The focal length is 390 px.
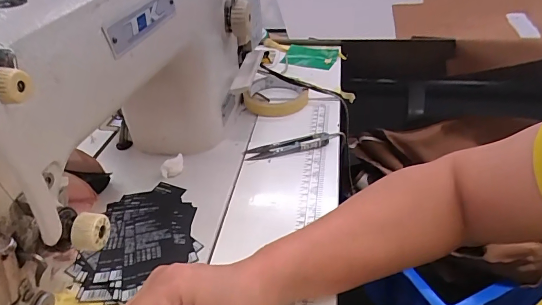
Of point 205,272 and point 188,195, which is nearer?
point 205,272

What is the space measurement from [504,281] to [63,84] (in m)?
0.626

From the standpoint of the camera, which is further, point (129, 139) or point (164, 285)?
point (129, 139)

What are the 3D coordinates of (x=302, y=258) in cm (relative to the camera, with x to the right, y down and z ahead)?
(2.3, 7.7, 28.3)

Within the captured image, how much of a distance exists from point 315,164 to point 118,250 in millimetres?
225

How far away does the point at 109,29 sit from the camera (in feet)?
0.829

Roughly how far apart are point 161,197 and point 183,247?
75mm

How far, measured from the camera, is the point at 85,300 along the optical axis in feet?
1.033

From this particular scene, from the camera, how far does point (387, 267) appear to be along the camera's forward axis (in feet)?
1.016

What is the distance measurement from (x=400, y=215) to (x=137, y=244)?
0.751 feet

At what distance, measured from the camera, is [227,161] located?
17.78 inches

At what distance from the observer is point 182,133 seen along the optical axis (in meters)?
0.452

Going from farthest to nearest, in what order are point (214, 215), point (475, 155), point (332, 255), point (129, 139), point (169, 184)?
point (129, 139)
point (169, 184)
point (214, 215)
point (475, 155)
point (332, 255)

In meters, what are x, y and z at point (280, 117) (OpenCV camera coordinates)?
(0.013, -0.046, 0.520)

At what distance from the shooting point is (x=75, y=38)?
0.221 meters

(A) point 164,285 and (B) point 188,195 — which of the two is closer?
(A) point 164,285

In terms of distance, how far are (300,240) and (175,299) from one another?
10.6cm

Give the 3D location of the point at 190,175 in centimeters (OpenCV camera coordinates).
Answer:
(-9.0, 2.6, 43.6)

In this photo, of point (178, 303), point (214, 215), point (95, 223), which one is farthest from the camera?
point (214, 215)

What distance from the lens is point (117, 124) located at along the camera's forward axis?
517mm

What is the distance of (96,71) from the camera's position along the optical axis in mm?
239

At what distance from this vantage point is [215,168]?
443 mm
